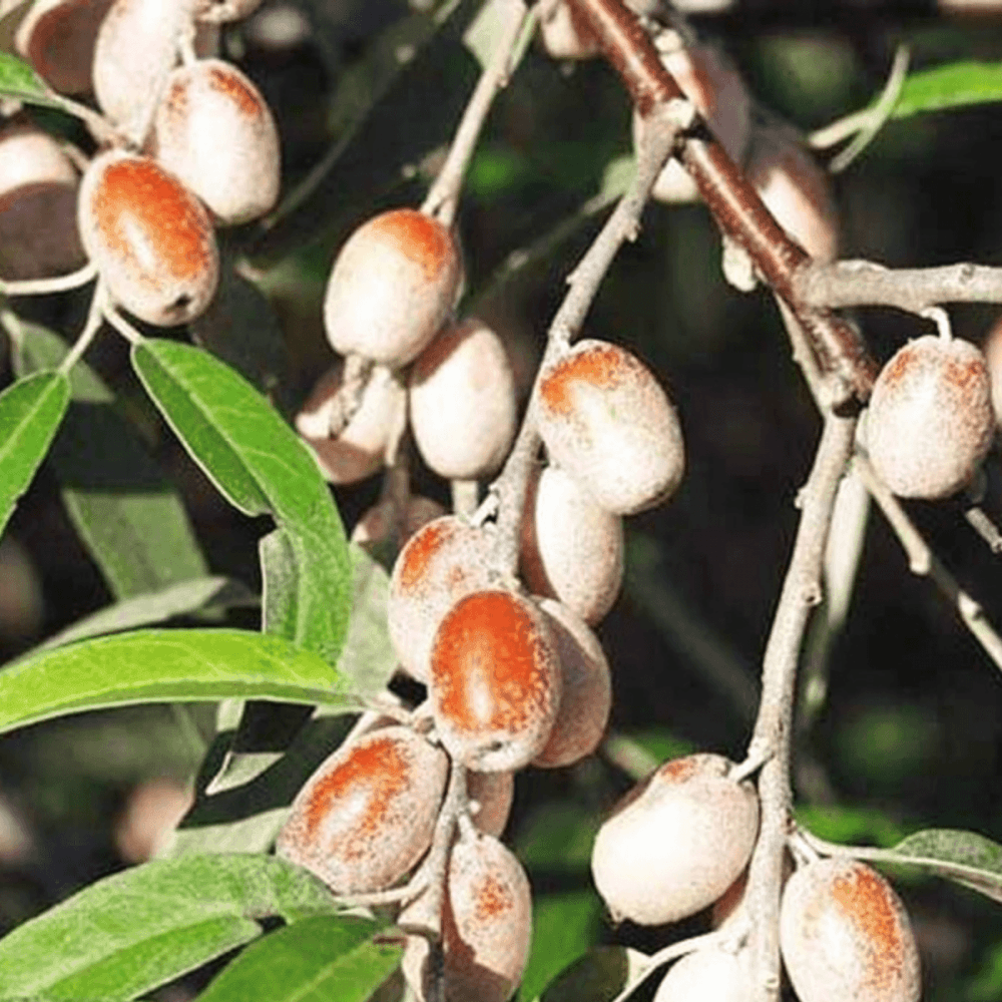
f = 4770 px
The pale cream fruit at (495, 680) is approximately 12 mm in width.
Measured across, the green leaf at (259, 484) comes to 9 mm.
